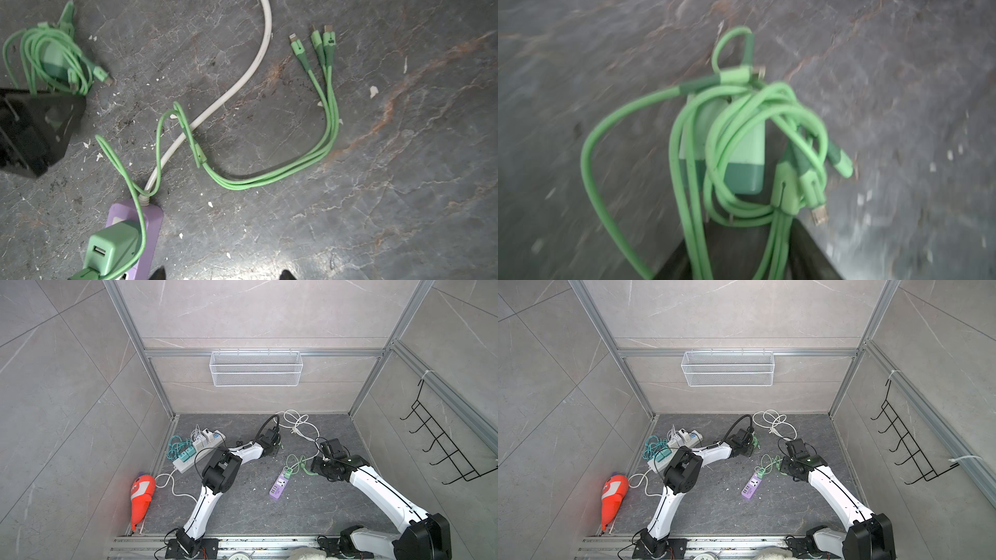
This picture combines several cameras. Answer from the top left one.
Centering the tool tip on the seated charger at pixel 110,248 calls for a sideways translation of 3.6 inches left.
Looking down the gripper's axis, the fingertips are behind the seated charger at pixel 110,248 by 2.1 inches.
